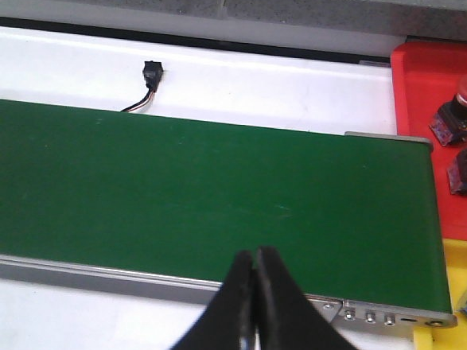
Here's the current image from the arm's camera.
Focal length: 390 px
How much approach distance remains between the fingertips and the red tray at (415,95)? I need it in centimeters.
The red tray at (415,95): 37.9 cm.
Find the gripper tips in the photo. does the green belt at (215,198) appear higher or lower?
The green belt at (215,198) is higher in the photo.
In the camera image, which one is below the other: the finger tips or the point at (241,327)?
In the camera image, the point at (241,327) is below the finger tips.
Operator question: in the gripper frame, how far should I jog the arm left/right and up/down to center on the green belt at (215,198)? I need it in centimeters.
You'd move 3.5 cm left and 6.2 cm down.
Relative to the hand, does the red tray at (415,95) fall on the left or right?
I'd say right.
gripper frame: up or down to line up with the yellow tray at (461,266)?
The gripper should go down.
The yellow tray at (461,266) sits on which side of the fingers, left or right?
Confirmed: right.
